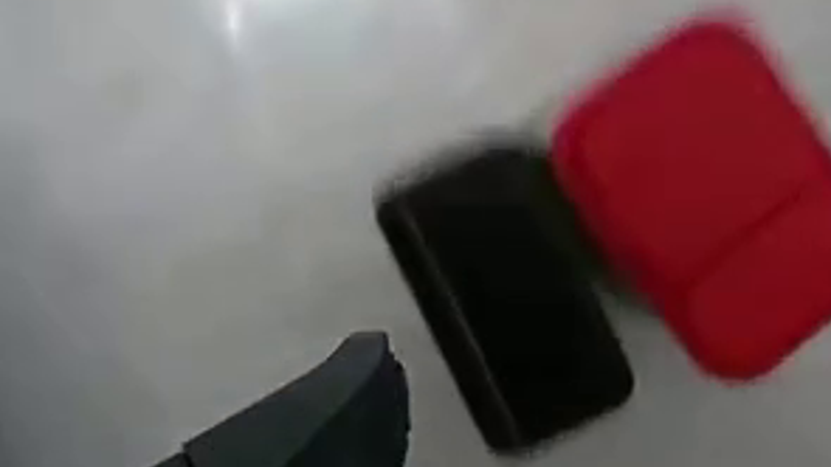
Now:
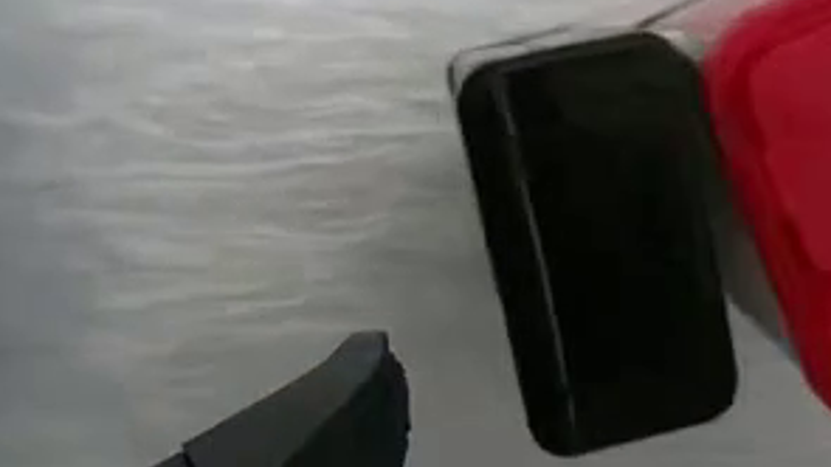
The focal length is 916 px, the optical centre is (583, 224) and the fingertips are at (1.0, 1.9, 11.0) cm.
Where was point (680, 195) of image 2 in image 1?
[552, 248]
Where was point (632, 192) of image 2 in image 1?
[510, 251]
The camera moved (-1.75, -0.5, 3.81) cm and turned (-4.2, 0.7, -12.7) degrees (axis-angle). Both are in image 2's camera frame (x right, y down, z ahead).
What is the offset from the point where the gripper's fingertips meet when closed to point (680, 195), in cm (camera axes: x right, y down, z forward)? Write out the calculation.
In image 1: (552, 248)
Lens distortion: small
With the camera's turn undone = (552, 248) rotated by (4.2, -0.7, 12.7) degrees = (544, 173)
Parallax in x = 544 − 680 = -136 px
Pixels from centre = 544 − 583 = -39 px
Depth = (focal length × move right − pixels from centre × move ahead) / parallax = (916 × (-1.75) − (-39) × 3.81) / (-136) = (-1603 − (-148.59)) / (-136) = -1454.41 / (-136) = 10.7 cm
Right of the camera = (x − centre x) × depth / focal length = (680 − 583) × 10.7 / 916 = 1.1 cm
Down from the camera = (y − centre y) × depth / focal length = (195 − 224) × 10.7 / 916 = -0.3 cm
Offset = (right, down, depth) − fingertips = (1.1, -0.3, 10.7) − (1.0, 1.9, 11.0) = (0.1, -2.2, -0.3) cm
Between the fingers? no
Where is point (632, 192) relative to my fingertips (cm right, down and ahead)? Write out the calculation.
In image 1: (510, 251)
Lens distortion: small
With the camera's turn undone = (510, 251) rotated by (4.2, -0.7, 12.7) degrees = (502, 166)
Parallax in x = 502 − 632 = -130 px
Pixels from centre = 502 − 583 = -81 px
Depth = (focal length × move right − pixels from centre × move ahead) / parallax = (916 × (-1.75) − (-81) × 3.81) / (-130) = (-1603 − (-308.61)) / (-130) = -1294.39 / (-130) = 10.0 cm
Right of the camera = (x − centre x) × depth / focal length = (632 − 583) × 10.0 / 916 = 0.5 cm
Down from the camera = (y − centre y) × depth / focal length = (192 − 224) × 10.0 / 916 = -0.3 cm
Offset = (right, down, depth) − fingertips = (0.5, -0.3, 10.0) − (1.0, 1.9, 11.0) = (-0.5, -2.2, -1.0) cm
Between the fingers? no
